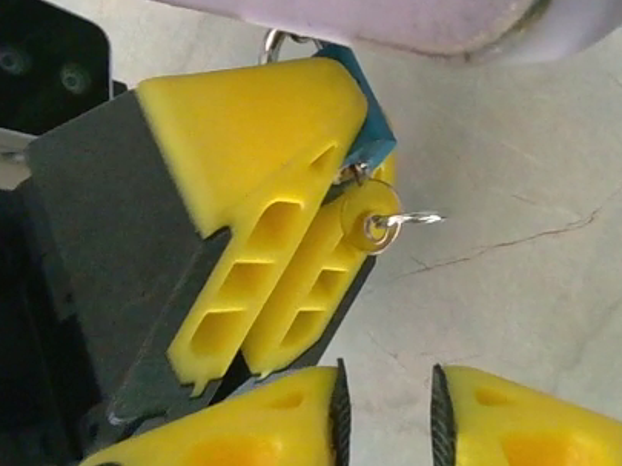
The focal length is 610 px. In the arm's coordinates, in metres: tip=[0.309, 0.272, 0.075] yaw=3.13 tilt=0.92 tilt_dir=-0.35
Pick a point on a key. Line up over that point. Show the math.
Key: pixel (372, 217)
Going straight down, the gripper lands at: (612, 292)
Gap right in the picture ≈ -0.035 m
Gap up in the picture ≈ 0.017 m
Picture right, in the arm's axes = (cos(yaw), sin(yaw)) = (cos(3.13), sin(3.13)) = (-1.000, 0.012)
Picture up, in the arm's axes = (-sin(yaw), cos(yaw)) = (-0.012, -1.000)
Move = gap right * picture right + gap up * picture up = -0.035 * (-1.000, 0.012) + 0.017 * (-0.012, -1.000) = (0.035, -0.017) m
Target = tip + move = (0.309, 0.272) + (0.035, -0.017) = (0.344, 0.255) m
Length of the move = sqrt(0.035^2 + (-0.017)^2) = 0.039 m
Already lined up (within 0.02 m)? 0.039 >= 0.02, so no
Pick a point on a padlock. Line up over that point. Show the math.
Padlock: pixel (373, 119)
Going straight down, the gripper lands at: (612, 292)
Gap right in the picture ≈ -0.028 m
Gap up in the picture ≈ 0.039 m
Picture right, in the arm's axes = (cos(yaw), sin(yaw)) = (cos(3.13), sin(3.13)) = (-1.000, 0.012)
Picture up, in the arm's axes = (-sin(yaw), cos(yaw)) = (-0.012, -1.000)
Move = gap right * picture right + gap up * picture up = -0.028 * (-1.000, 0.012) + 0.039 * (-0.012, -1.000) = (0.028, -0.039) m
Target = tip + move = (0.309, 0.272) + (0.028, -0.039) = (0.337, 0.233) m
Length of the move = sqrt(0.028^2 + (-0.039)^2) = 0.048 m
Already lined up (within 0.02 m)? 0.048 >= 0.02, so no
